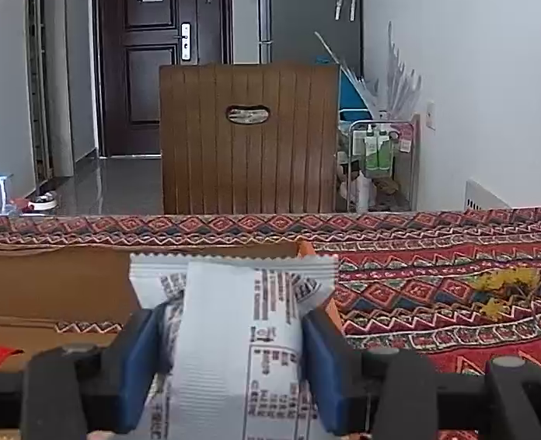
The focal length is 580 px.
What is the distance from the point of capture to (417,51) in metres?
2.04

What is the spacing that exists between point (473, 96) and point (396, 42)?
907 millimetres

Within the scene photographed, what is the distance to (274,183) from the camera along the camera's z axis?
124.4 centimetres

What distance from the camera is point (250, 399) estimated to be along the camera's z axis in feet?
0.38

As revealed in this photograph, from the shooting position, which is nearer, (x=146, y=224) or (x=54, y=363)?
(x=54, y=363)

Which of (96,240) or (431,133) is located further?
(431,133)

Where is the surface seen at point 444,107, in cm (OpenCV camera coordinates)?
(56.6, -35.7, 179.3)

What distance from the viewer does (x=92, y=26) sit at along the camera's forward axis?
4510 mm

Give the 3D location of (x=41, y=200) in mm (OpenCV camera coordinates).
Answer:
(-1354, -108, 3246)

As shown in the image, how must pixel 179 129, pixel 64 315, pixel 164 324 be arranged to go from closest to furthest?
1. pixel 164 324
2. pixel 64 315
3. pixel 179 129

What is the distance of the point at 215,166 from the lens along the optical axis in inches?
48.82

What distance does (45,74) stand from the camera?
3.62 m

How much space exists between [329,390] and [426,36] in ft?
6.67

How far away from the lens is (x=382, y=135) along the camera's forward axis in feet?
6.52

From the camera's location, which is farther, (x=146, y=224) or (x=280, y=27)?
(x=280, y=27)

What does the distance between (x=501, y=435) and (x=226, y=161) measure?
46.51 inches

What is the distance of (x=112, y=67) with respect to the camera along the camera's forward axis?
182.75 inches

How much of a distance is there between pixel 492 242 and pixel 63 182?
12.080 ft

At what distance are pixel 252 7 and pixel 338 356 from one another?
475.0 centimetres

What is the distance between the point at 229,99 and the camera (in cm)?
123.2

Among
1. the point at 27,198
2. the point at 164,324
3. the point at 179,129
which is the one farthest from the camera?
the point at 27,198

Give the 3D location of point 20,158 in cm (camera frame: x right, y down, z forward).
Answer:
(-148.8, -35.4, 321.7)
